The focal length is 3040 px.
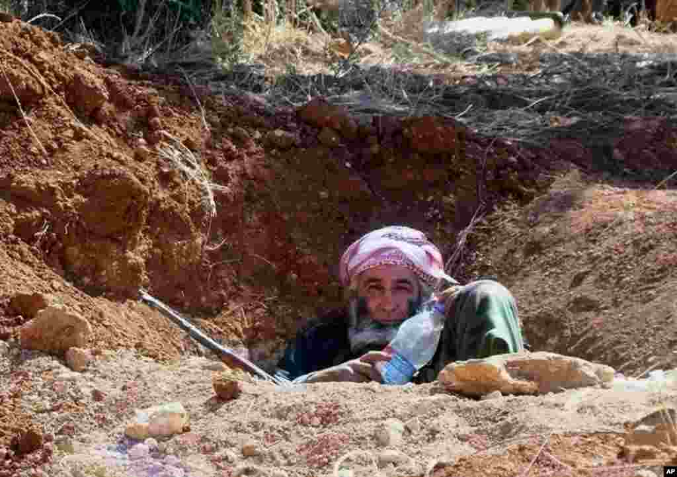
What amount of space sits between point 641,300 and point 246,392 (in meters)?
3.91

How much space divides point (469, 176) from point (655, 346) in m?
2.93

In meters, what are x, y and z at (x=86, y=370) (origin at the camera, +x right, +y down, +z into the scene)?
(-0.76, 0.40, 9.22)

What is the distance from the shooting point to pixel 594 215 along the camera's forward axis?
13.5 metres

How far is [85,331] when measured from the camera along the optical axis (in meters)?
9.42

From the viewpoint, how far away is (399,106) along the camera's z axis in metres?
15.0

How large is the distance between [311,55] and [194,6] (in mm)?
1042

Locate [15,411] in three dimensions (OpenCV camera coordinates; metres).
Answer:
(-0.92, 0.49, 8.69)

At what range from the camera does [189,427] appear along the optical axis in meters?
8.26

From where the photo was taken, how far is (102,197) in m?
11.8

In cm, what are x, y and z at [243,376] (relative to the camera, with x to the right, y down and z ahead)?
(-30, 44, 977)

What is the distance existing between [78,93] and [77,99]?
3cm

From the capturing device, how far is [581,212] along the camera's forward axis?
13672 mm

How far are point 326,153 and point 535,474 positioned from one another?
728 centimetres

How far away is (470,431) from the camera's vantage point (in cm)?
759

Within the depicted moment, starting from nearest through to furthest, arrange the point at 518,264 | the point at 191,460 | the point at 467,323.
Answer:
the point at 191,460 < the point at 467,323 < the point at 518,264

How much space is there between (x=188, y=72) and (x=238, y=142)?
1.15 metres

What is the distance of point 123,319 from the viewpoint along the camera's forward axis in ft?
36.3

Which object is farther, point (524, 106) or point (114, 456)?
point (524, 106)

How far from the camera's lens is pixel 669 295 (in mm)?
12039

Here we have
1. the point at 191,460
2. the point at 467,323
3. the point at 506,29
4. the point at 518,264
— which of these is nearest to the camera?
the point at 191,460

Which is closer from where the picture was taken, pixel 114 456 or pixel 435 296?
pixel 114 456
